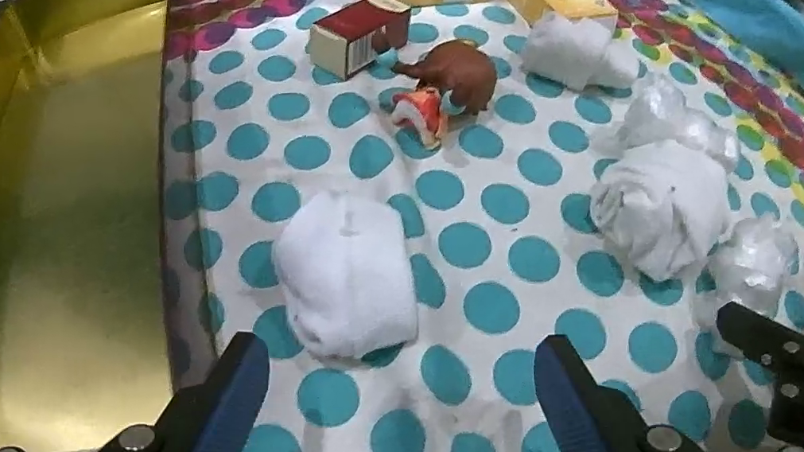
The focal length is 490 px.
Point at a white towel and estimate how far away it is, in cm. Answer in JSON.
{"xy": [343, 270], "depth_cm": 16.7}
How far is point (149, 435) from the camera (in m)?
0.071
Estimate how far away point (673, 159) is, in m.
0.200
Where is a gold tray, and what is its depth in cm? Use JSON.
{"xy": [30, 309], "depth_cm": 18.5}
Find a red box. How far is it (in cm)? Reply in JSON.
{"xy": [348, 40], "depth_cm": 25.4}
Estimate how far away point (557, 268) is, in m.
0.215
